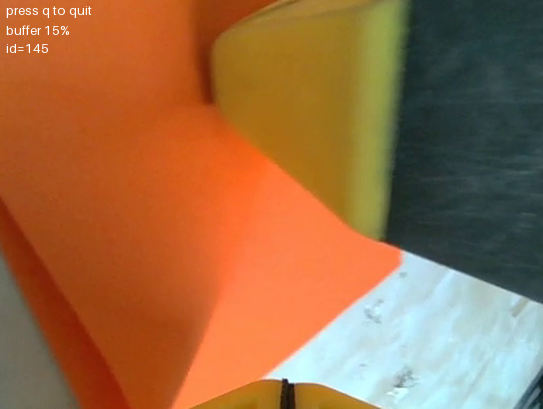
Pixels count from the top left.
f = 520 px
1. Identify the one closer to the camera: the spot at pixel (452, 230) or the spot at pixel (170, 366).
spot at pixel (452, 230)
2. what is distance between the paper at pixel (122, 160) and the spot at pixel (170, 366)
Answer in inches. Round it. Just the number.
2
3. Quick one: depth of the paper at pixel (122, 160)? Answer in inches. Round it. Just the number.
4
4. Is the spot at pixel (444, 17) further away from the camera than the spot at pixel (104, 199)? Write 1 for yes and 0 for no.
0
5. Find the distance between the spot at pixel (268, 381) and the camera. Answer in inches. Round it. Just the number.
3
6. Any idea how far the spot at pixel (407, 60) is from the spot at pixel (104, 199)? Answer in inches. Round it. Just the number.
2
